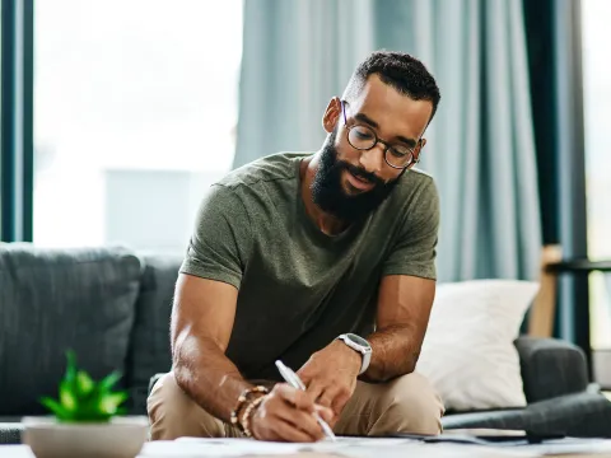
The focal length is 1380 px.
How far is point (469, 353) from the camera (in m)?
2.917
